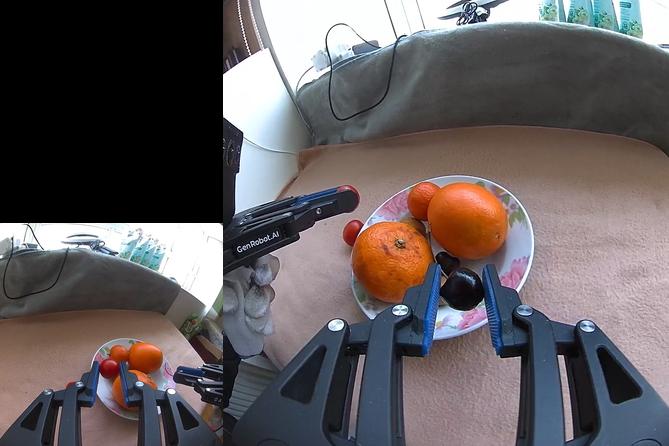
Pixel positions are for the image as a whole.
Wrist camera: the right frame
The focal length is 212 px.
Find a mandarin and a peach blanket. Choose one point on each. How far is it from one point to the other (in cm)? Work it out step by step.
Mandarin: pixel (422, 200), depth ≈ 20.9 cm
Peach blanket: pixel (612, 223), depth ≈ 18.6 cm
Difference across the image ≈ 20.4 cm
Depth difference = 20.9 - 18.6 = 2.3 cm
Distance = √(difference across the image² + depth difference²) = √(20.4² + 2.3²) = 20.5 cm
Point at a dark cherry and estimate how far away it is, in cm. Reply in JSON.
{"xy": [463, 289], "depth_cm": 10.7}
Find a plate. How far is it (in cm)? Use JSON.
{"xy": [521, 220], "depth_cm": 18.6}
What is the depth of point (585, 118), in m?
0.264
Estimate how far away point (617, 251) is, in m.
0.166
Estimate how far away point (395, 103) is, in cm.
31.7
